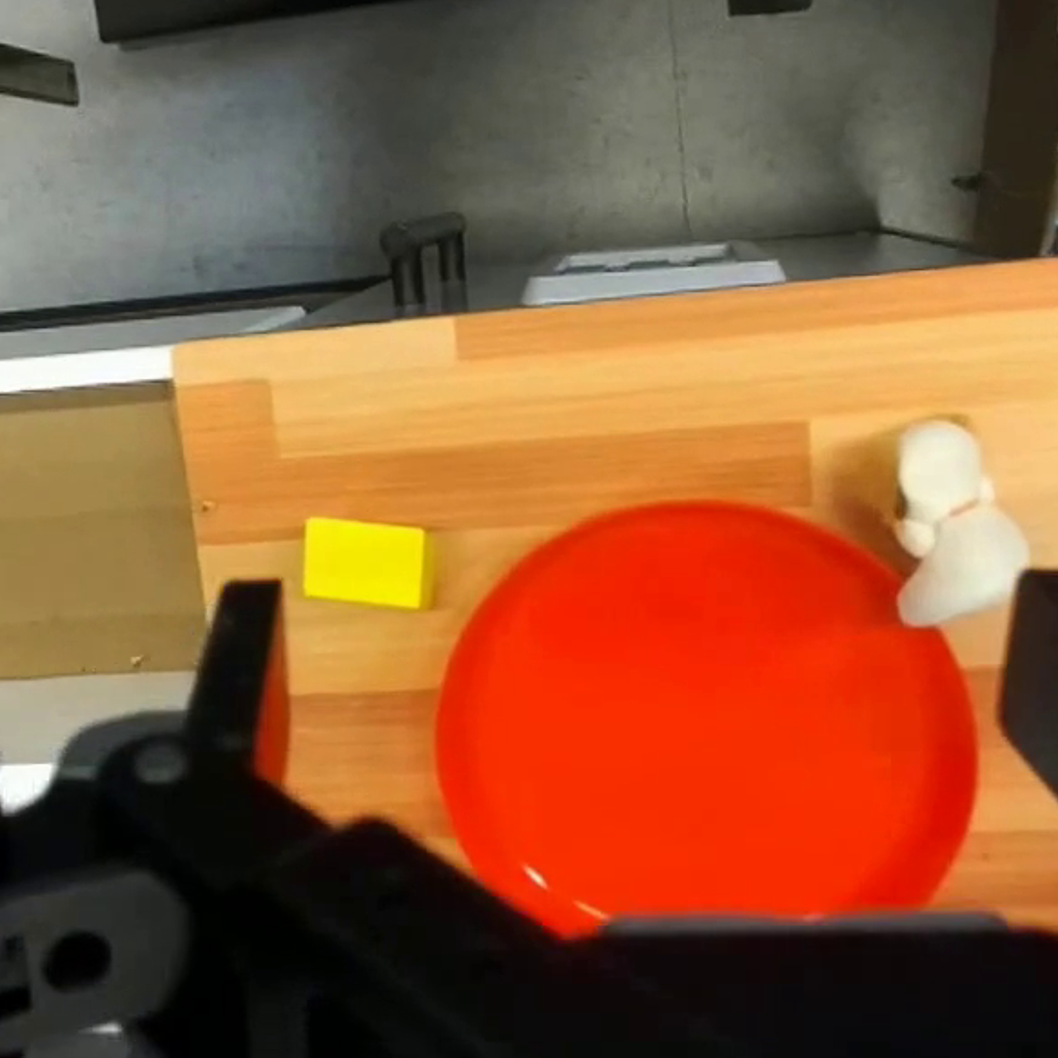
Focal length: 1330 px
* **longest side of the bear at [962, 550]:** 6 centimetres
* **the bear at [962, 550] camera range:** 42 centimetres
